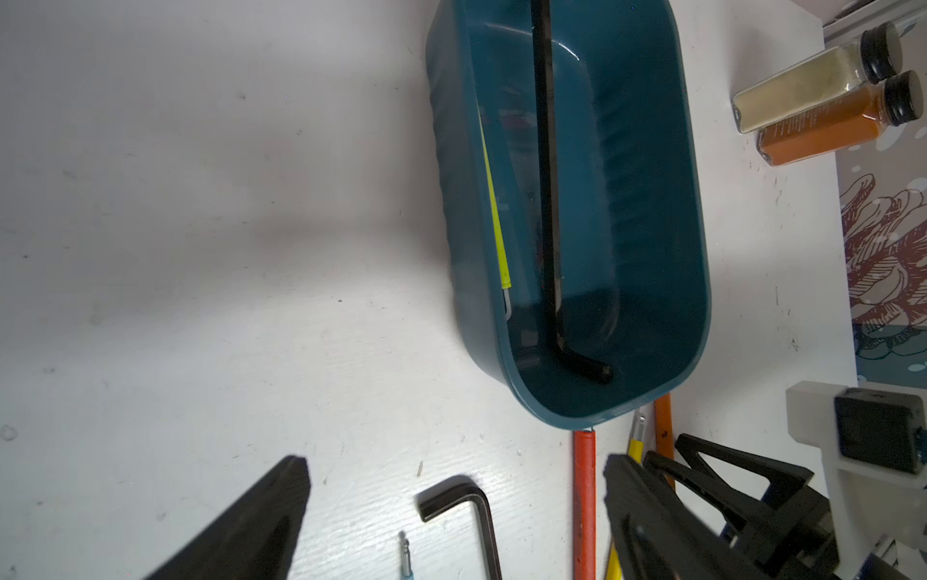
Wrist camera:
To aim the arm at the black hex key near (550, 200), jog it 60mm to the right and 37mm up.
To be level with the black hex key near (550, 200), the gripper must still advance 150mm.
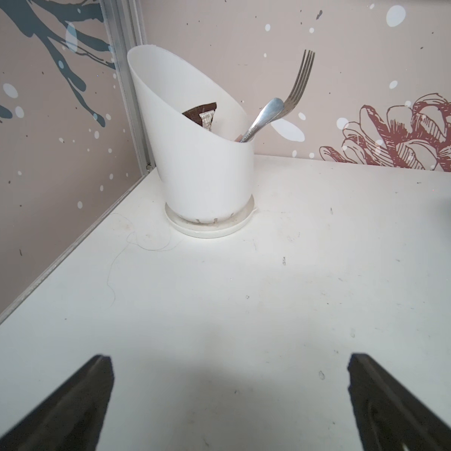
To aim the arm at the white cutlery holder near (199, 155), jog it 29mm to the left and 33mm up.
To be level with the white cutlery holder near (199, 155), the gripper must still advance 170mm.
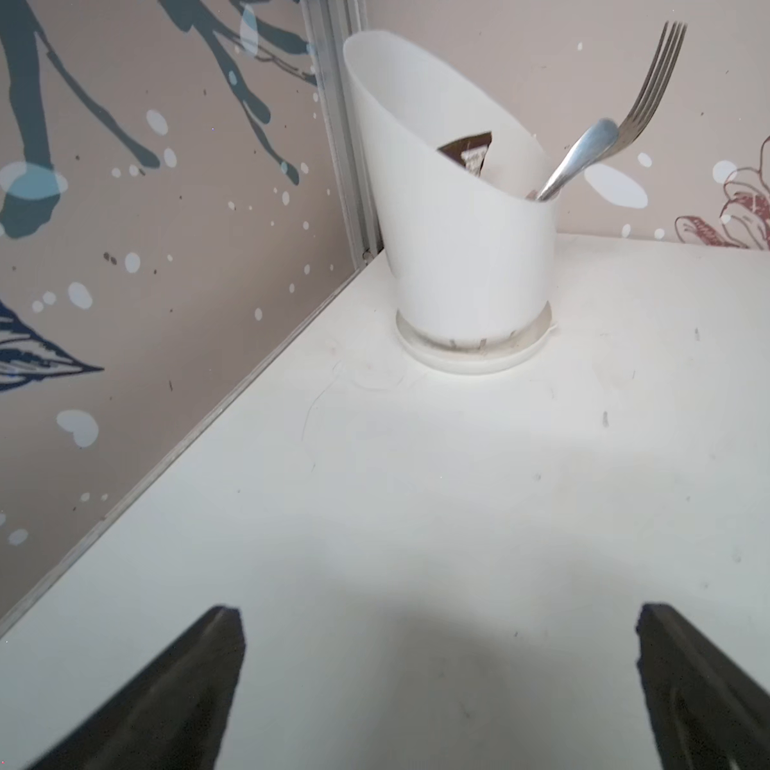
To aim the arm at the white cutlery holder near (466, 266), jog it 14mm to the right and 31mm up.
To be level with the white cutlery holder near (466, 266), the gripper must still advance 178mm.
